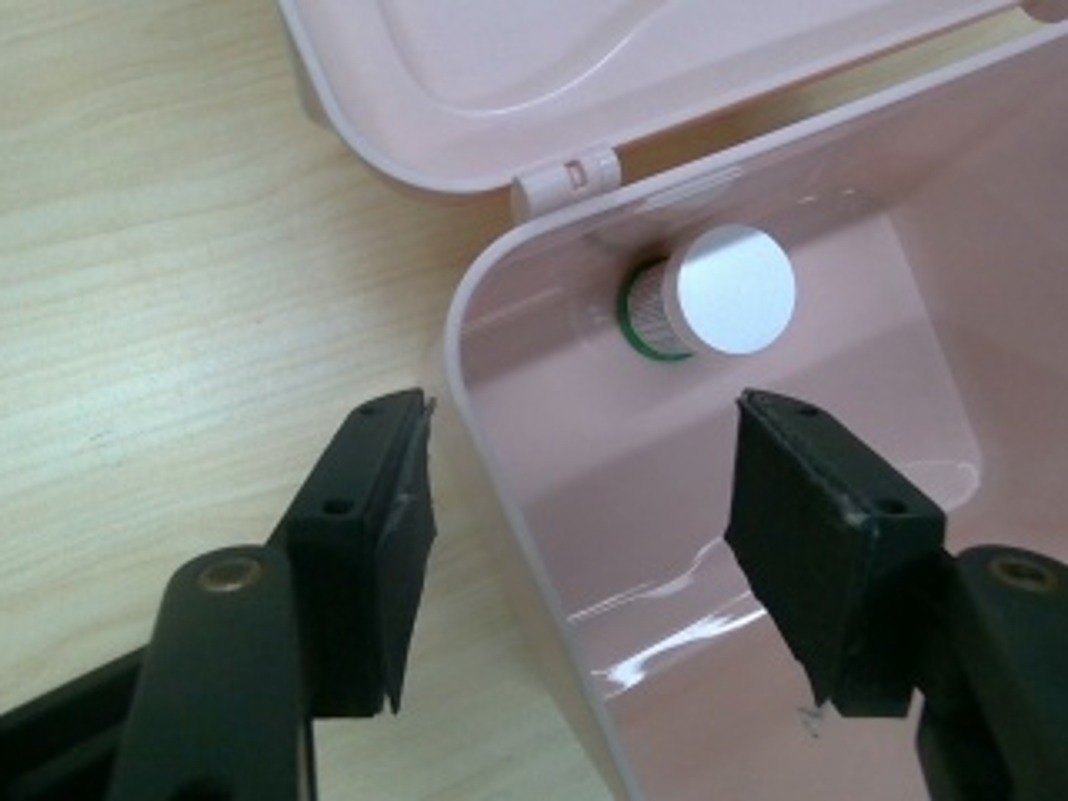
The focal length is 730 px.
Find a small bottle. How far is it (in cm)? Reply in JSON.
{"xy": [709, 302], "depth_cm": 21.9}
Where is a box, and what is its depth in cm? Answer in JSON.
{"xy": [989, 208], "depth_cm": 25.8}
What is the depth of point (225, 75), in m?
0.246
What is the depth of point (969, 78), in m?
0.167
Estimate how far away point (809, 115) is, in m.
0.296
